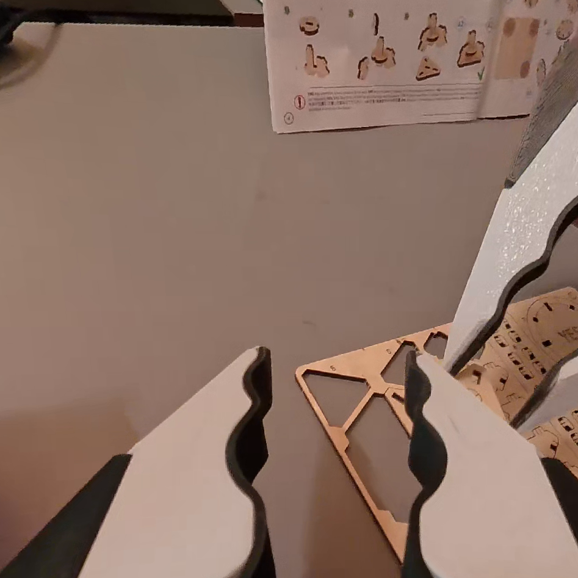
<question>Depth estimate for the spot at (240, 401), please. Measure in inches.</question>
<answer>4.2 inches.</answer>
<question>Give the depth of the spot at (220, 435) relative to the camera. Measure in inches.</question>
<answer>3.8 inches.</answer>
<question>Does the spot at (445, 530) or the spot at (302, 285) sit farther from the camera?</question>
<answer>The spot at (302, 285).</answer>
<question>How far is the spot at (382, 284) from where the picture was taken, in inches?</question>
<answer>10.1 inches.</answer>
